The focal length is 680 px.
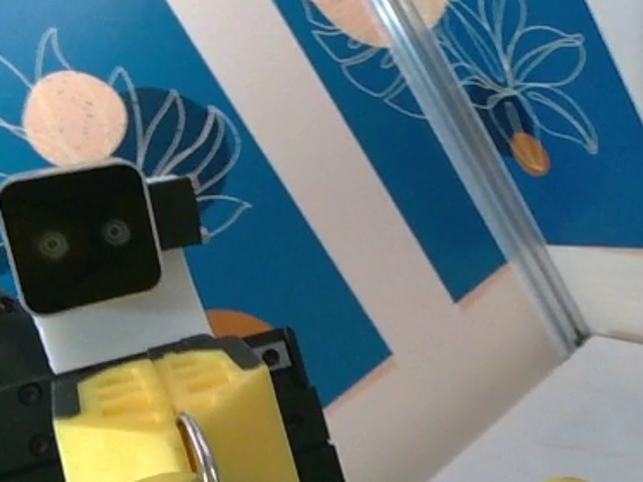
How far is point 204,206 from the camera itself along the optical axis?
78.0cm

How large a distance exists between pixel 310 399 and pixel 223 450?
0.091 m

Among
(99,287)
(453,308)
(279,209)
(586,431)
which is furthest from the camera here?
(453,308)

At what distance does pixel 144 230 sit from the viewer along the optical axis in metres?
0.214

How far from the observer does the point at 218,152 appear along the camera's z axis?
784 millimetres

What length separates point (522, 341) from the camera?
0.921 meters

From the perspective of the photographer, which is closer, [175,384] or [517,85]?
[175,384]

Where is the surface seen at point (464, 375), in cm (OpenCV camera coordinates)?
(19.0, 18.0, 89.1)

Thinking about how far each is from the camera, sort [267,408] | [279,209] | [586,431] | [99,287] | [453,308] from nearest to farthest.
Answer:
[267,408], [99,287], [586,431], [279,209], [453,308]

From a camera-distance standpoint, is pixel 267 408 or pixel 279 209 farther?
pixel 279 209

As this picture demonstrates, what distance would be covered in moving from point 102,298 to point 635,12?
0.532 meters

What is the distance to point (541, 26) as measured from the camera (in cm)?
67.0

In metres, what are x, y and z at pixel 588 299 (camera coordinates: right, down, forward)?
(0.354, 0.078, 0.876)

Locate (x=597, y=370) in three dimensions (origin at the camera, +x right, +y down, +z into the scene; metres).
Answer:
(0.337, 0.158, 0.803)

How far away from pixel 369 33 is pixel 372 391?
0.443m

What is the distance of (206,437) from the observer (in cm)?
13.7

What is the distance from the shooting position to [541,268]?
901 mm

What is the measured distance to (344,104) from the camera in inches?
32.77

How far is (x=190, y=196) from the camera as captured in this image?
0.728ft

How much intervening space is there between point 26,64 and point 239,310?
0.341 metres

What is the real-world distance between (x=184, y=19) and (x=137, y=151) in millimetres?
156

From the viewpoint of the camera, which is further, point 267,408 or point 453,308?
point 453,308

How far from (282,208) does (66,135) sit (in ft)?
0.805
